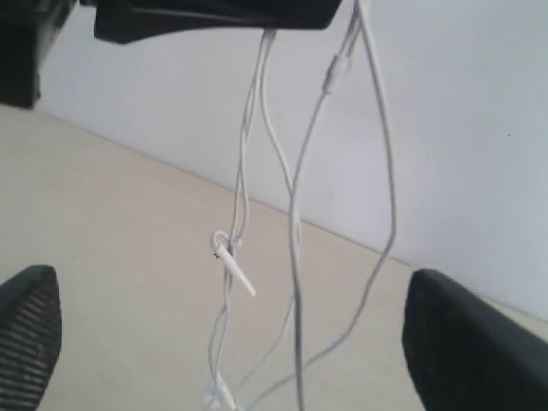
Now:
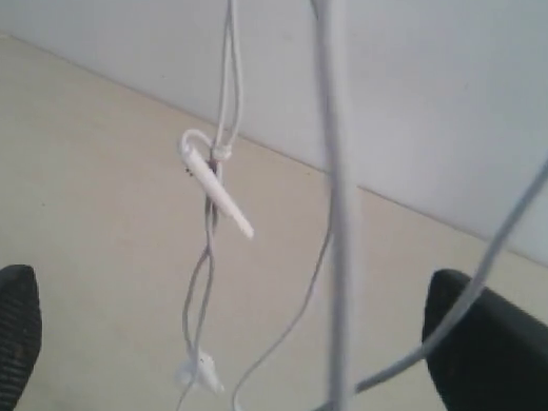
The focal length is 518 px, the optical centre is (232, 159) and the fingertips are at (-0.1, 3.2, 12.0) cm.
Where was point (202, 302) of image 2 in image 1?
[220, 343]
